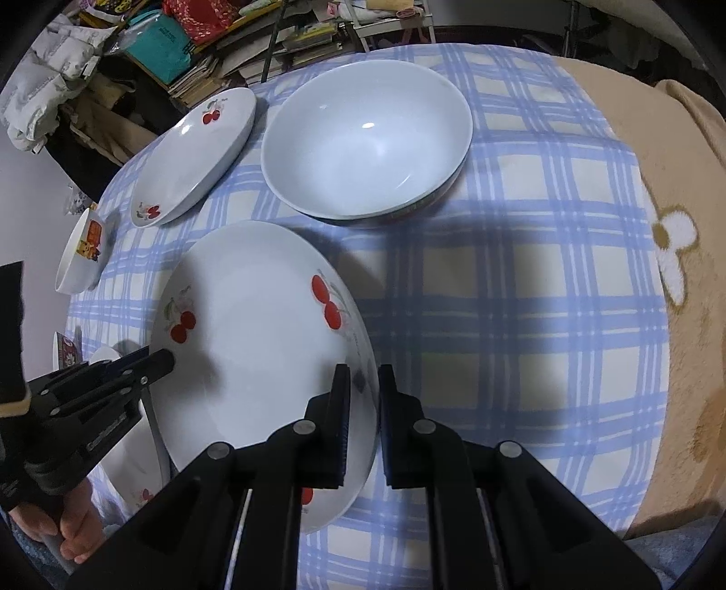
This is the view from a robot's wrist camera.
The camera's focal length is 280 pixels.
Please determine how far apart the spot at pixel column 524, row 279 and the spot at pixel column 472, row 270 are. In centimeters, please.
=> Around 2.9 centimeters, point to point.
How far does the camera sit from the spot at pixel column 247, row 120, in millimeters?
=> Maybe 191 millimeters.
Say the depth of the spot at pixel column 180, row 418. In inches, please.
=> 6.3 inches.
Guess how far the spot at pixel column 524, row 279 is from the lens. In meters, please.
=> It's about 0.127 meters away.
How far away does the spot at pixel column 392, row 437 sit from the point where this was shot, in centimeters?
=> The camera is 7.7 centimeters from the spot at pixel column 392, row 437.
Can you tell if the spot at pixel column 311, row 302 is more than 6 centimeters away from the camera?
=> yes
